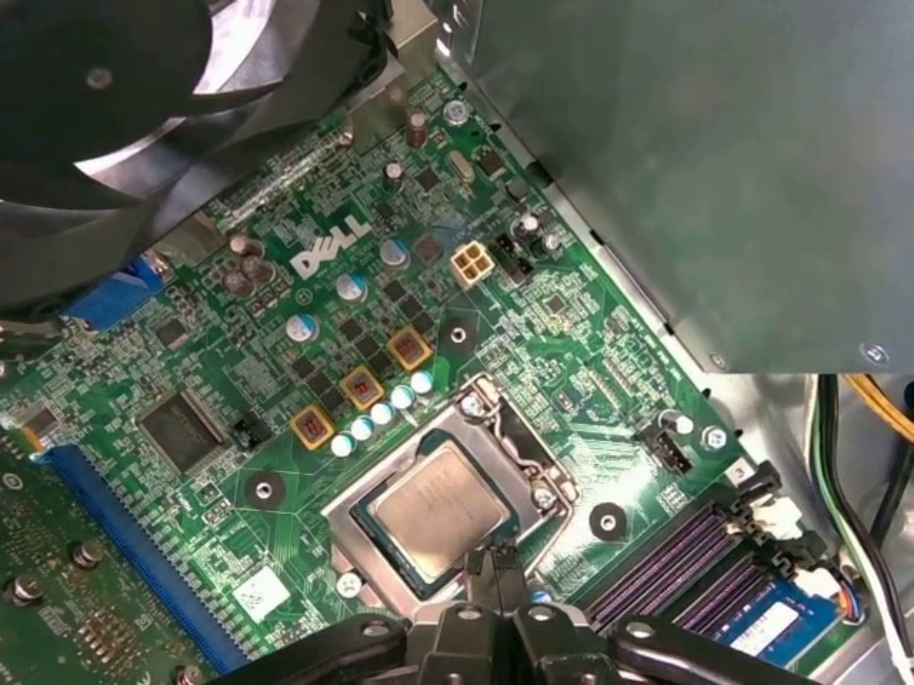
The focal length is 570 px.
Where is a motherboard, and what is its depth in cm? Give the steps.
Position in the image: (397, 377)
Opposite edges: (150, 604), (589, 252)
Apparent span = sqrt((589 - 150)^2 + (604 - 252)^2) = 563 px
True span: about 16.4 cm
Depth = focal length * true span / apparent span = 570 * 16.4 / 563 = 16.6 cm
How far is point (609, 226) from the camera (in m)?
0.179
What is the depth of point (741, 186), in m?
0.116
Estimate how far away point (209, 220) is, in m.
0.163
